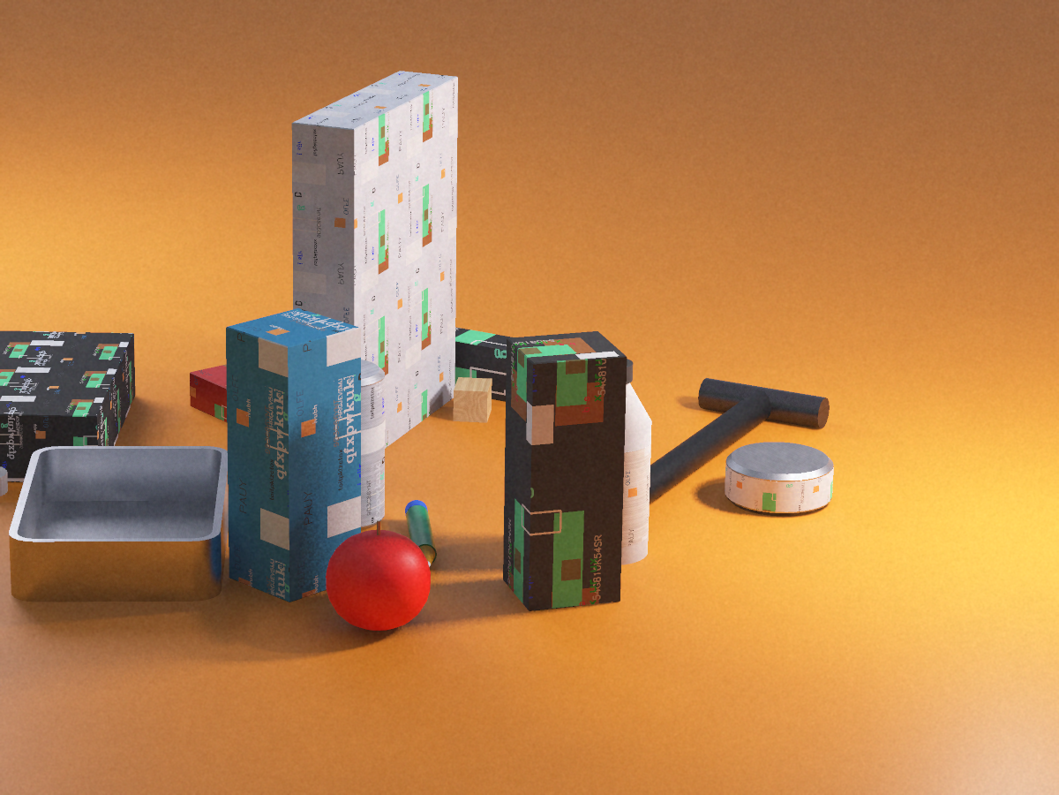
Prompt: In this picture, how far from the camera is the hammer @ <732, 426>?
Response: 2.60 m

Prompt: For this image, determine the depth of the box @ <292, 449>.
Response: 2.24 m

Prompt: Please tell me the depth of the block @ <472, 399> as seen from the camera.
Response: 2.66 m

